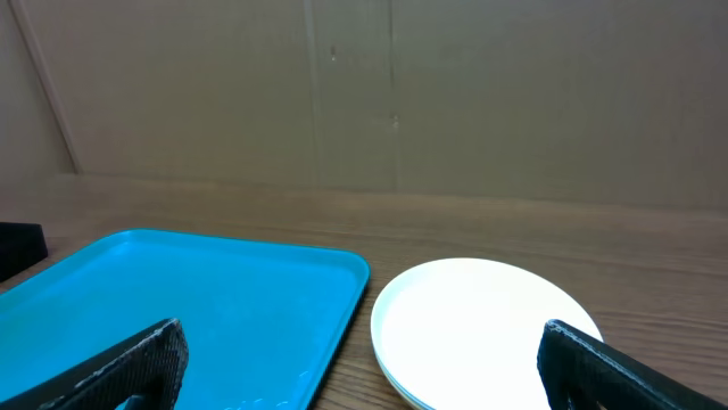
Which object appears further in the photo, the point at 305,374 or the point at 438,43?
the point at 438,43

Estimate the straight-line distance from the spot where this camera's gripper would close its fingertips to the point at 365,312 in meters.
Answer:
0.293

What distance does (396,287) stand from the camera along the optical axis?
362 millimetres

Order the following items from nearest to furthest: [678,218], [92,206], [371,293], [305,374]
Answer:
1. [305,374]
2. [371,293]
3. [678,218]
4. [92,206]

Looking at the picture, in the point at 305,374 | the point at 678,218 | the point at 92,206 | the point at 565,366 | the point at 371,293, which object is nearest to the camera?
the point at 565,366

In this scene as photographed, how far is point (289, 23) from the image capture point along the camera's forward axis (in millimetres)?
610

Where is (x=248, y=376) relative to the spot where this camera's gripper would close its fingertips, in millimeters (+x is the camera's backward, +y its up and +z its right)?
(-219, -113, -96)

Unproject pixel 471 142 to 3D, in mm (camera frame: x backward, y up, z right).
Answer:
(-590, 97, 177)

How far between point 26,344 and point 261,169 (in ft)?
1.473

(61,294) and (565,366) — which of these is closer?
(565,366)

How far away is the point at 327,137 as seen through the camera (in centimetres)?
66.7

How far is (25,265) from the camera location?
1.655ft

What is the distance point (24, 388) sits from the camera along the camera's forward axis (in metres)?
0.318

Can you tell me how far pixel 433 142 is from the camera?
609 mm

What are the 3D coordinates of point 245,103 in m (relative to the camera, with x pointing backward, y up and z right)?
(-0.695, 0.189, -0.218)

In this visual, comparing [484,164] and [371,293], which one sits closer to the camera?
[371,293]

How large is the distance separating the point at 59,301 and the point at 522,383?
503mm

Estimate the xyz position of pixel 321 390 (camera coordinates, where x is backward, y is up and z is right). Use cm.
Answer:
(-29.8, -15.1, -3.2)

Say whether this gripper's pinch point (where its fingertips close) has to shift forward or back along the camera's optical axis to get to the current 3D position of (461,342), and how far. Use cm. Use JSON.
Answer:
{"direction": "forward", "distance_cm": 22.7}

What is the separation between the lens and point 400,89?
59.3 centimetres

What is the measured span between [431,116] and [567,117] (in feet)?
0.642

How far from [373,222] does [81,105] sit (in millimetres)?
761

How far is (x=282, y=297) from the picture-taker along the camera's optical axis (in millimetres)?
406

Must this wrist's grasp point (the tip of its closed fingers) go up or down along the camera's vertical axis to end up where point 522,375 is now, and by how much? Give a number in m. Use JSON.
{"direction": "down", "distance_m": 0.100}

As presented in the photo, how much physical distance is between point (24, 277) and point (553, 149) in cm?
76.3

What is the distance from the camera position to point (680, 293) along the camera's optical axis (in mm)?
365

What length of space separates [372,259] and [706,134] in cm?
47.4
